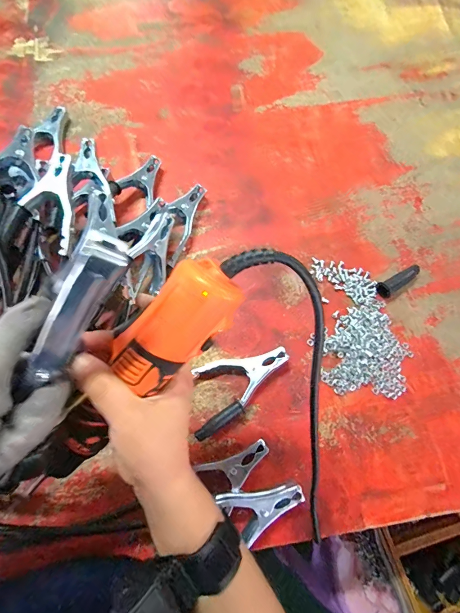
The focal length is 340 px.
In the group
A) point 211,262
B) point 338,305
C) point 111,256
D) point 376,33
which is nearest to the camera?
point 111,256

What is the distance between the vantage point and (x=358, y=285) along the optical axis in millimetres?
458

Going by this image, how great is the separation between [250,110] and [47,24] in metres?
0.439

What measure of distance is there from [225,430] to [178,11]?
76.5 cm

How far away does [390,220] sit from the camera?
0.494 metres

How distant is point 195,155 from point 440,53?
485 millimetres

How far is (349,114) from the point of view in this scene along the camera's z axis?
0.558m

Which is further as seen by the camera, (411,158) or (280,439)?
(411,158)

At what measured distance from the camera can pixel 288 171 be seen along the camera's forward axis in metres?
0.522

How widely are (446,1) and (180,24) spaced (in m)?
0.510

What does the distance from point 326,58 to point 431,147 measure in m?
0.245

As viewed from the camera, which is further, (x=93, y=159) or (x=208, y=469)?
(x=93, y=159)

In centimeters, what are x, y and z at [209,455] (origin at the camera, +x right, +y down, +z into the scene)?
(-2.4, 17.3, 39.1)

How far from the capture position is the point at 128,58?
0.590 meters

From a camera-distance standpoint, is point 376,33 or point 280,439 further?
point 376,33

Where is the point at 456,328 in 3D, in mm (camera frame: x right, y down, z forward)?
(302, 30, 448)

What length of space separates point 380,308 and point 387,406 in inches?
4.96

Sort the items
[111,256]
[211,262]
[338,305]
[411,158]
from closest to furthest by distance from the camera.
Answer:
1. [111,256]
2. [211,262]
3. [338,305]
4. [411,158]

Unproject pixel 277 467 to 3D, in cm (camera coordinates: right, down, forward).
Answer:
(5.5, 18.8, 39.2)

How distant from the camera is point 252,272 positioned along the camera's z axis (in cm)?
46.9

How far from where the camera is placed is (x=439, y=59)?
0.596m

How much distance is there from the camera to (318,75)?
23.04 inches

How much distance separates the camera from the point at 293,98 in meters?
0.570
